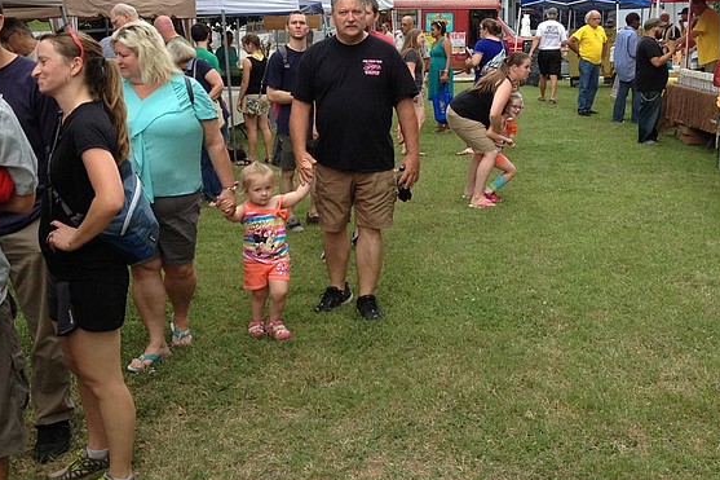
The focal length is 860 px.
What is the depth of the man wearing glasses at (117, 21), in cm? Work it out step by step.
Endpoints: (134, 7), (104, 55)
Actual size ≈ 35.8 cm
Size in the image = √((134 - 104)² + (55 - 7)²) = 57 px
Distance = focal length × actual size / size in the image = 860 × 35.8 / 57 = 540.1 cm
